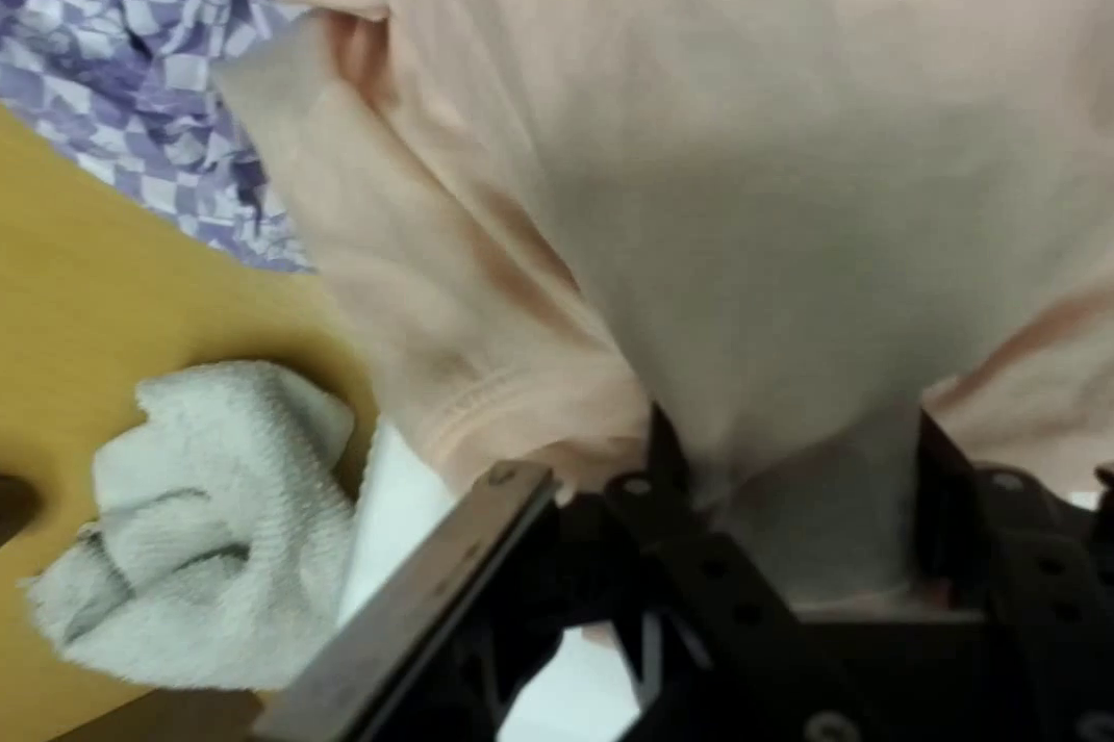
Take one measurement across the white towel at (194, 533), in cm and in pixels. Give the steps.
Physical size ≈ 15.6 cm
Edges: (167, 686), (226, 364)
Size in the image = sqrt((226 - 167)^2 + (686 - 364)^2) = 327 px
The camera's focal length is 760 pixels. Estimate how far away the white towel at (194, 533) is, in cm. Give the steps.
Depth = focal length * physical size / size in the image = 760 * 15.6 / 327 = 36.3 cm
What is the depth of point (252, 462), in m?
0.353
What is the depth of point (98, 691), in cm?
44.3
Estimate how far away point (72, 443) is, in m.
0.395
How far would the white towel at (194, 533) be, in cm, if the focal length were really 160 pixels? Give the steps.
Depth = focal length * physical size / size in the image = 160 * 15.6 / 327 = 7.6 cm
